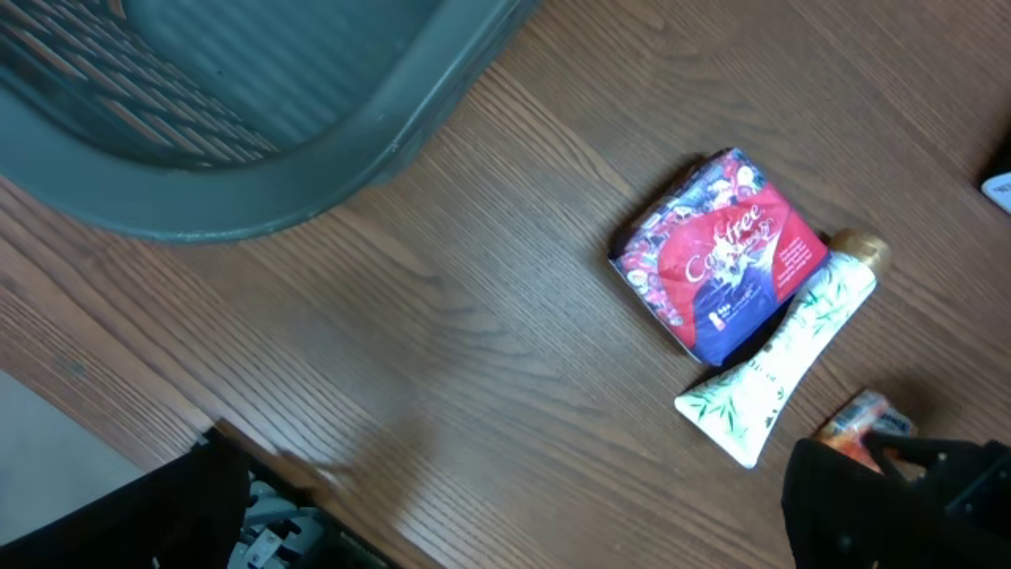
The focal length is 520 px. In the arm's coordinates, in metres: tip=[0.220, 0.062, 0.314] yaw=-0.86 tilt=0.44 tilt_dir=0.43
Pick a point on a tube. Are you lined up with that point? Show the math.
Tube: pixel (735, 403)
Going straight down, the gripper lands at: (453, 315)
Gap right in the image: about 0.219 m
Gap up in the image: about -0.066 m
Image right, in the arm's axes = (cos(yaw), sin(yaw)) = (cos(-0.86), sin(-0.86)) = (0.652, -0.758)
Image up, in the arm's axes = (-sin(yaw), cos(yaw)) = (0.758, 0.652)
Move = gap right * image right + gap up * image up = 0.219 * (0.652, -0.758) + (-0.066) * (0.758, 0.652) = (0.093, -0.209) m
Target = tip + move = (0.220, 0.062) + (0.093, -0.209) = (0.313, -0.147) m
Length of the move = sqrt(0.093^2 + (-0.209)^2) = 0.229 m
Lined up (within 0.02 m)? 0.229 >= 0.02, so no
